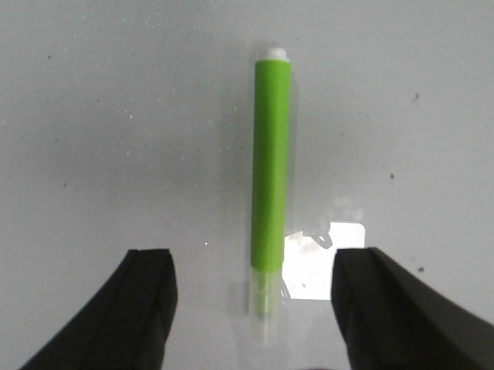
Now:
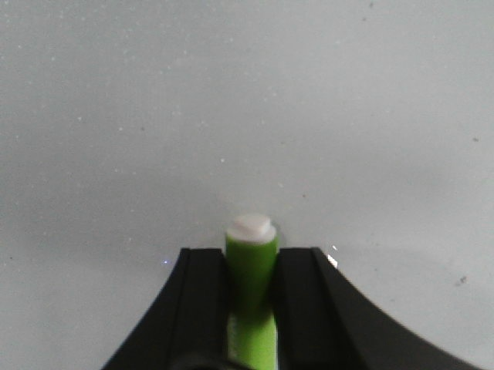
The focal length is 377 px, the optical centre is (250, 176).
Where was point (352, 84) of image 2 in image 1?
out of view
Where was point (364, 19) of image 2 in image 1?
out of view
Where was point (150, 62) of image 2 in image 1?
out of view
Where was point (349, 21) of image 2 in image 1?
out of view
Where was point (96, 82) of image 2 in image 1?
out of view
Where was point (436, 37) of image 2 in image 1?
out of view
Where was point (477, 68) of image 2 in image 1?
out of view
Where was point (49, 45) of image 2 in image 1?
out of view
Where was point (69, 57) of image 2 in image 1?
out of view
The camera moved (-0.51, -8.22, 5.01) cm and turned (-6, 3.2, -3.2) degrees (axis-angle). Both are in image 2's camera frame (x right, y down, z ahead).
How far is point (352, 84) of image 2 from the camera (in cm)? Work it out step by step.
In image 1: out of view, so can't triangulate
Depth by eye ≈ 11.2 cm
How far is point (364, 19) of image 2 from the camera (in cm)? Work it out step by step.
In image 1: out of view, so can't triangulate
Depth by eye ≈ 10.9 cm
